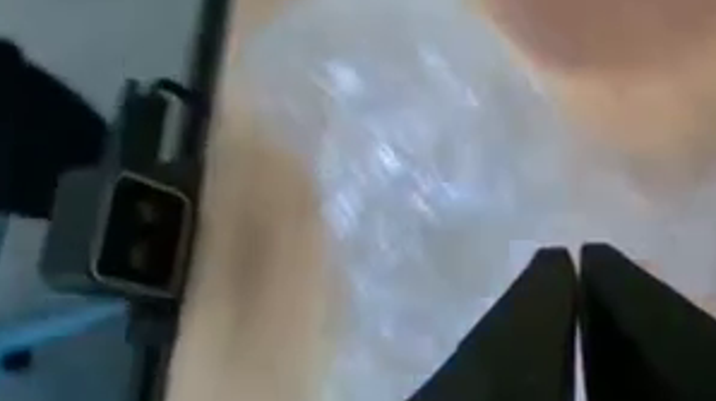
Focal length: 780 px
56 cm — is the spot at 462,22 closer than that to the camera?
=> Yes.
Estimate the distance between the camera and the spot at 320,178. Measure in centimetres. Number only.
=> 34.5
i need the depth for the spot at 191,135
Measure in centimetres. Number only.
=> 36.8
